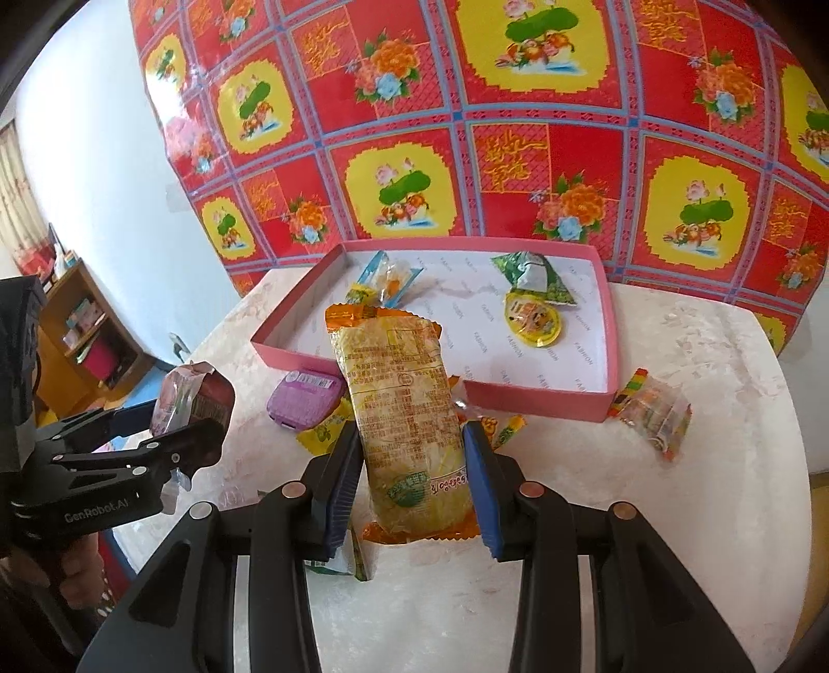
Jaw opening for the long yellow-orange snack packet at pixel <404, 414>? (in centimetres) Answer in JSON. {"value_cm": 3.7}
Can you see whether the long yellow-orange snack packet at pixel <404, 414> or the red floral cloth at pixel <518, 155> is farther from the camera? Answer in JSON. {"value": "red floral cloth"}
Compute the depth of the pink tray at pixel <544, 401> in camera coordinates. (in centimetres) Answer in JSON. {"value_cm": 17.2}
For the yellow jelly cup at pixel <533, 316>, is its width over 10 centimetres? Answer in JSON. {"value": false}
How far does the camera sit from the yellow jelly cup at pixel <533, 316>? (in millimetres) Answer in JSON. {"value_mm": 221}
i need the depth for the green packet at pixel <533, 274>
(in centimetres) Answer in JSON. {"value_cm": 23.2}
